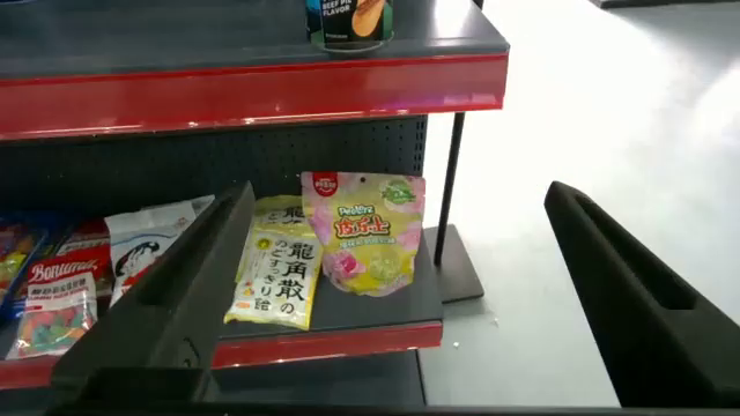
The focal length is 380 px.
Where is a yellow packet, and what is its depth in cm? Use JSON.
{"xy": [363, 207], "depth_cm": 53.1}
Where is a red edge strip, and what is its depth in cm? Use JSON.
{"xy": [227, 97], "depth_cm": 26.1}
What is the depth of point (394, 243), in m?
0.557
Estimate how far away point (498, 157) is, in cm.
160.5
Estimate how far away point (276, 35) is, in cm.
29.2
